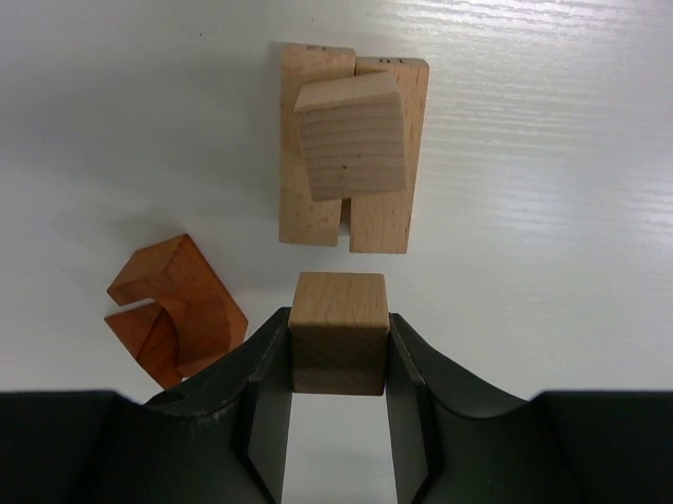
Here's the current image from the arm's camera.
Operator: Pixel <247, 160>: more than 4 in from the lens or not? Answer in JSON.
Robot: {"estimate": true}
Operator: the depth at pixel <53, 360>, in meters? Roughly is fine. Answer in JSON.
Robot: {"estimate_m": 0.24}
